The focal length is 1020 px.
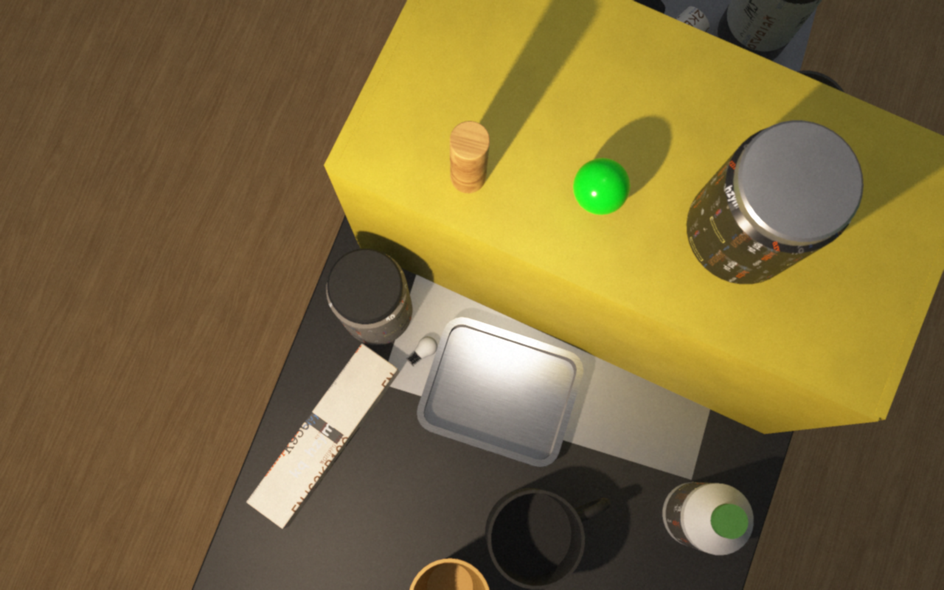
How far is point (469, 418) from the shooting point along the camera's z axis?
1040 mm

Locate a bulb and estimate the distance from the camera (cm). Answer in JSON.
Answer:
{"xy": [423, 349], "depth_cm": 103.6}

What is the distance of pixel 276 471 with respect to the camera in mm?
993

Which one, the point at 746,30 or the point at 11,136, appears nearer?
the point at 746,30

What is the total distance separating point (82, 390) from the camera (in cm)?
183.0

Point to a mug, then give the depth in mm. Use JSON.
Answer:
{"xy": [538, 536], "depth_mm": 1021}

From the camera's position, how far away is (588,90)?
804 millimetres

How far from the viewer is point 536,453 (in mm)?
1036

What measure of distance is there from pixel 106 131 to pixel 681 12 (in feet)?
3.961

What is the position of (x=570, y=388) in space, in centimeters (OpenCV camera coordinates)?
(10.0, 9.5, 103.8)

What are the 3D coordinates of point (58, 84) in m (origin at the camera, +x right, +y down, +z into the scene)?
(-0.779, -0.397, 1.925)

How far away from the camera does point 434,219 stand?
785 millimetres

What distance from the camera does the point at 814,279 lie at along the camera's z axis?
2.565ft

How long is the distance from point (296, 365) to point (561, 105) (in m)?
0.416

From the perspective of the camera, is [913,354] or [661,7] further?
[913,354]

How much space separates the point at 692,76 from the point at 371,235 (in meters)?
0.335

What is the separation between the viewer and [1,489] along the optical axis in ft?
5.902

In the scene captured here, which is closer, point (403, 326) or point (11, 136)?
point (403, 326)

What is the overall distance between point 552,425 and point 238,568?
34.4cm
